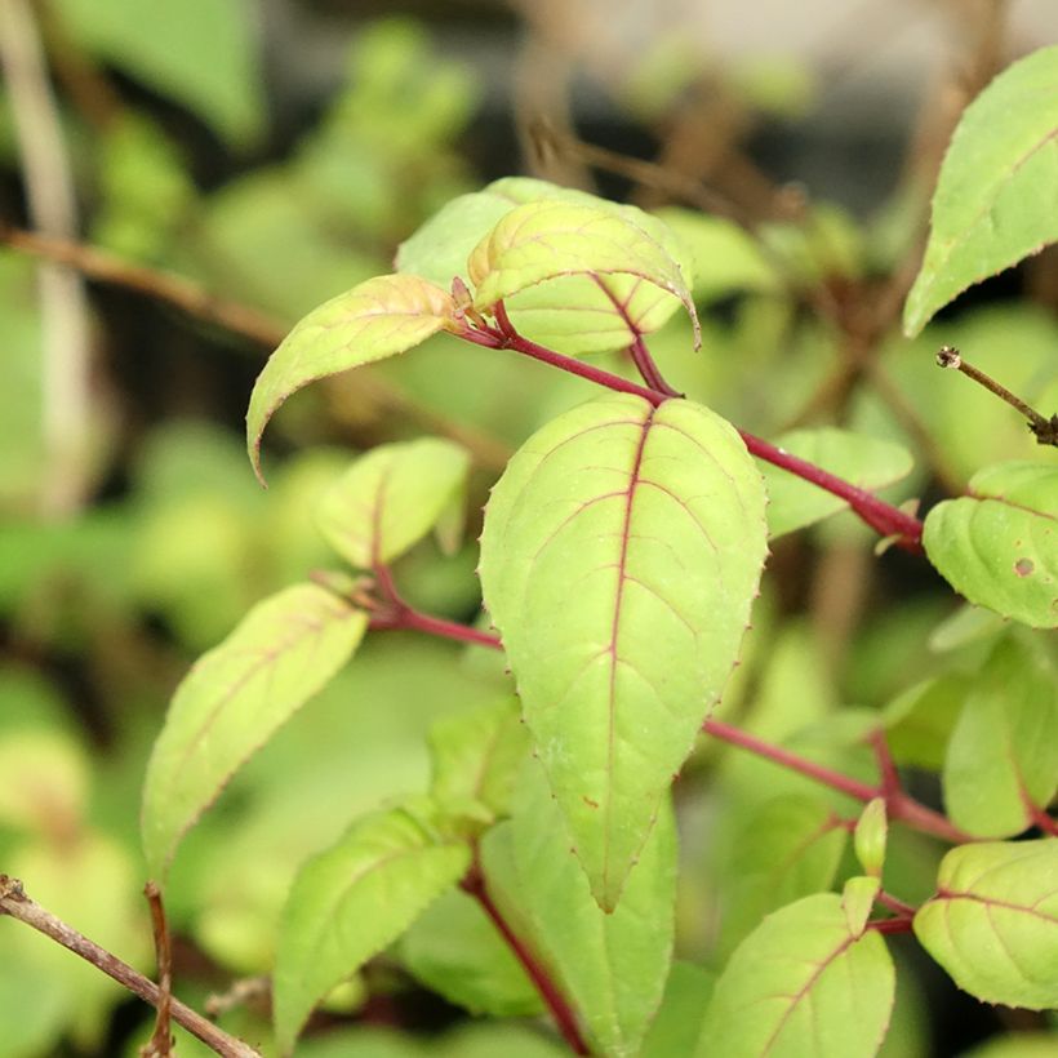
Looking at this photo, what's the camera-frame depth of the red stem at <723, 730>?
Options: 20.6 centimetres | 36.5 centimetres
20.6 centimetres
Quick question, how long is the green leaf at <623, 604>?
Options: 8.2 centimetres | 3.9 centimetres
3.9 centimetres
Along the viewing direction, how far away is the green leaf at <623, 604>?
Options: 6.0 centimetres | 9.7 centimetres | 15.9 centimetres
15.9 centimetres
